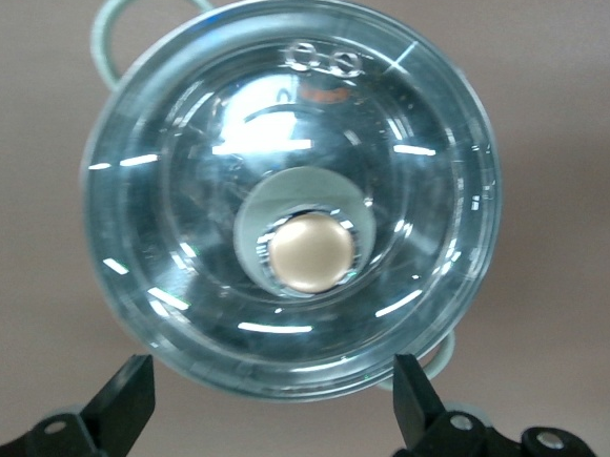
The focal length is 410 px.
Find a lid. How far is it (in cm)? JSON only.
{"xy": [292, 179], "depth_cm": 20.1}
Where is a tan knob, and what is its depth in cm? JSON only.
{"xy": [311, 249], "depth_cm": 18.4}
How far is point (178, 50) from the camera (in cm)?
21.7
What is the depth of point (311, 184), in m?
0.202
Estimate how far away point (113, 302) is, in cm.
24.2
